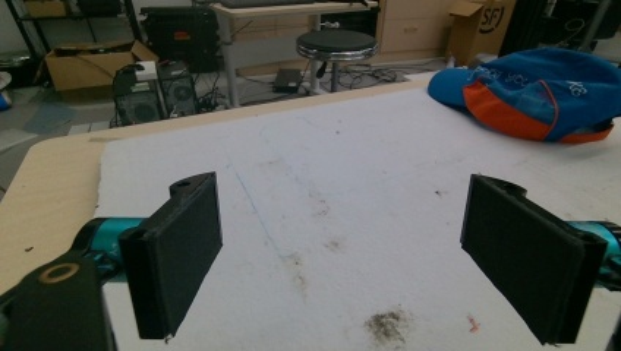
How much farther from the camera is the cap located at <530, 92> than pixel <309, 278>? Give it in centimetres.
About 15.9 cm.

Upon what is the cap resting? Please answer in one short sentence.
The cap is resting on the white surface covering the table.

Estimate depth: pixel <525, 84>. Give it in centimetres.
About 42.6 cm.

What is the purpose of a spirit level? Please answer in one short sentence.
A spirit level is used to check whether a surface is horizontal or vertical.

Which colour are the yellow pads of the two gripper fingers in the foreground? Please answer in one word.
Black.

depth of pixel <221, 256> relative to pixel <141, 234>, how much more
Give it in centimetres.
About 17.8 cm.

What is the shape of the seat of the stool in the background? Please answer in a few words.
Round and flat.

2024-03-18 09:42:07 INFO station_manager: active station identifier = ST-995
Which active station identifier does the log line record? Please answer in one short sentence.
The active station identifier recorded is ST-995.

